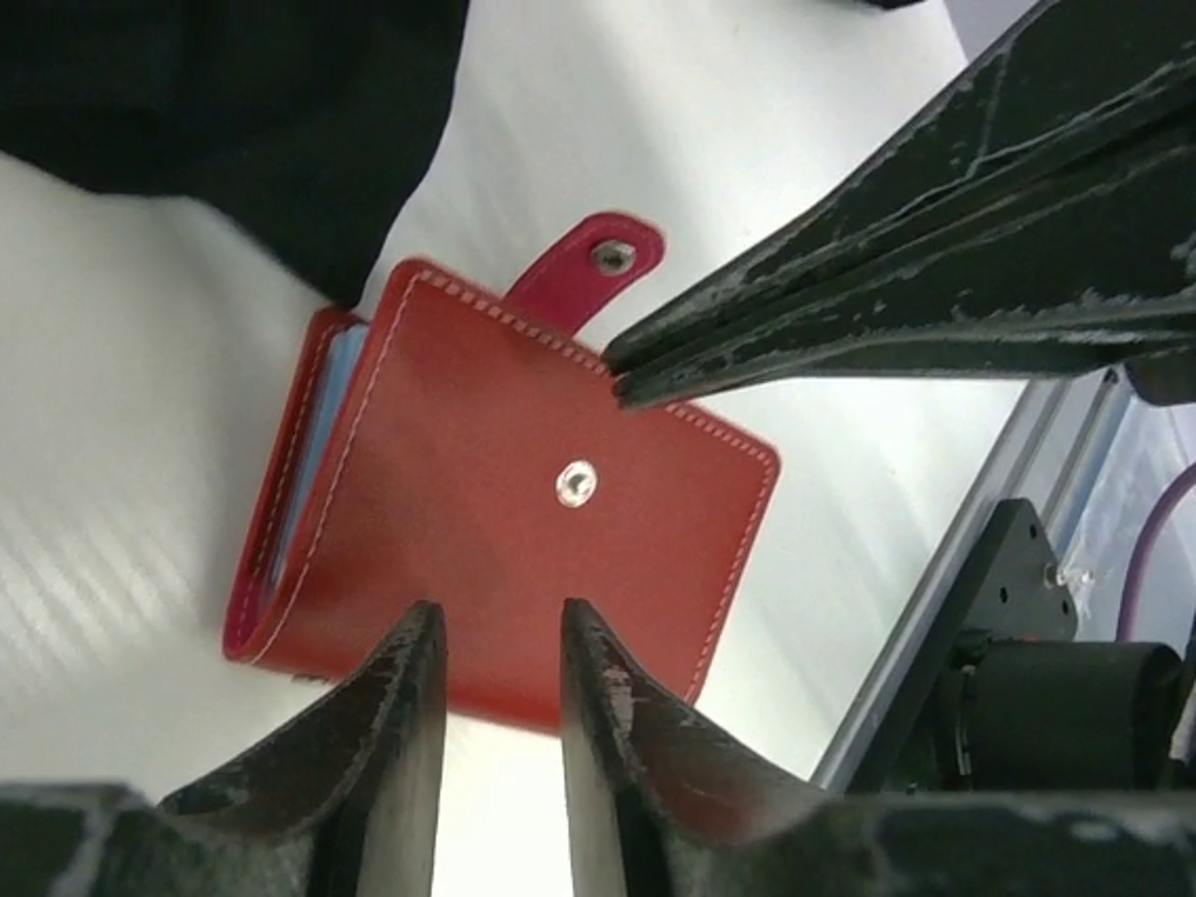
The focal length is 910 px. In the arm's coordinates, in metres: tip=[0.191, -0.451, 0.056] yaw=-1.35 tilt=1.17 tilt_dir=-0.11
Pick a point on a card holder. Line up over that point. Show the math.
Card holder: pixel (495, 495)
Going straight down, the gripper lands at: (361, 632)
Gap right in the picture ≈ 0.010 m
Gap up in the picture ≈ 0.024 m
Picture right, in the arm's axes = (cos(yaw), sin(yaw)) = (cos(-1.35), sin(-1.35)) = (0.219, -0.976)
Picture up, in the arm's axes = (-sin(yaw), cos(yaw)) = (0.976, 0.219)
Move = gap right × picture right + gap up × picture up = 0.010 × (0.219, -0.976) + 0.024 × (0.976, 0.219) = (0.026, -0.005) m
Goal = tip + move = (0.191, -0.451) + (0.026, -0.005) = (0.217, -0.456) m
Distance to move = √(0.026² + (-0.005)²) = 0.026 m
Already lined up (within 0.02 m)? 0.026 ≥ 0.02, so no
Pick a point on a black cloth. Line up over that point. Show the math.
Black cloth: pixel (260, 106)
Going straight down, the gripper lands at: (361, 632)
Gap right in the picture ≈ -0.032 m
Gap up in the picture ≈ 0.098 m
Picture right, in the arm's axes = (cos(yaw), sin(yaw)) = (cos(-1.35), sin(-1.35)) = (0.219, -0.976)
Picture up, in the arm's axes = (-sin(yaw), cos(yaw)) = (0.976, 0.219)
Move = gap right × picture right + gap up × picture up = -0.032 × (0.219, -0.976) + 0.098 × (0.976, 0.219) = (0.089, 0.053) m
Goal = tip + move = (0.191, -0.451) + (0.089, 0.053) = (0.280, -0.398) m
Distance to move = √(0.089² + 0.053²) = 0.104 m
Already lined up (within 0.02 m)? 0.104 ≥ 0.02, so no
